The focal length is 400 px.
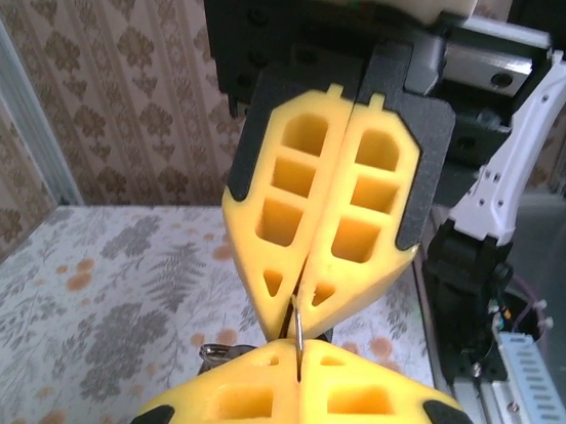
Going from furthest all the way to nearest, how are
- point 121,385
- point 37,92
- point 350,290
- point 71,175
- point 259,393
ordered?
point 71,175
point 37,92
point 121,385
point 350,290
point 259,393

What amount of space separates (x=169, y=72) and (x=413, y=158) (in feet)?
2.289

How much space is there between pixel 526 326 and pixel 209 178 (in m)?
0.613

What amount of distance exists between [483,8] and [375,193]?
631 mm

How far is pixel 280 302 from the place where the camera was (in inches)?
3.81

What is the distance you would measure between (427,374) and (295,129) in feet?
1.481

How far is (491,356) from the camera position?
0.469 meters

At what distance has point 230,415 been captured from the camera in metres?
0.074

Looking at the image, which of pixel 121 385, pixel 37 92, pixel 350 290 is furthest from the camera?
pixel 37 92

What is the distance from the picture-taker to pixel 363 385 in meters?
0.071

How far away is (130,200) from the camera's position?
90.4 cm

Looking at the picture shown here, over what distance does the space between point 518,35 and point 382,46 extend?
4.1cm

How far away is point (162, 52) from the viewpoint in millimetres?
695

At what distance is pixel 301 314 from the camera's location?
3.74 inches

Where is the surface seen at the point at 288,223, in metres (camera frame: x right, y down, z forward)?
(0.002, 0.003, 0.105)

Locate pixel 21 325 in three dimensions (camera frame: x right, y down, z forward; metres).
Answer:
(-0.383, 0.166, 0.586)

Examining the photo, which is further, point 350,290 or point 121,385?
point 121,385

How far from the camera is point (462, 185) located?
0.145 meters

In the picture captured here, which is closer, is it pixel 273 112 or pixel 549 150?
pixel 273 112

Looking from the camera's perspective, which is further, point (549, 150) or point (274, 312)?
point (549, 150)

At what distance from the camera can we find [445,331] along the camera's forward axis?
50.1 centimetres

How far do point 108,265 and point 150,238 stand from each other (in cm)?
8.7

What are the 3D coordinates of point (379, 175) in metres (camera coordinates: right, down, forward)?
(0.024, -0.009, 0.099)
